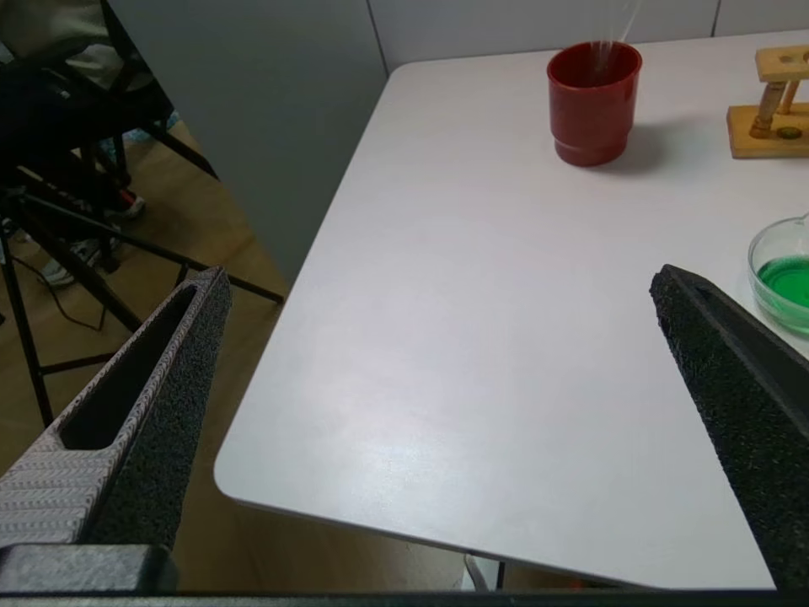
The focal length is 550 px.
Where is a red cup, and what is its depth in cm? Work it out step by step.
Position in the image: (591, 94)
Edge pixels: (594, 42), (594, 164)
Apparent span = 164 - 42 = 122 px
True span ~ 11.3 cm
Depth = focal length * true span / apparent span = 550 * 11.3 / 122 = 50.9 cm
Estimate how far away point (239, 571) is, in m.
1.107
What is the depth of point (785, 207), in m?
0.448
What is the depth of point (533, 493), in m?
0.360
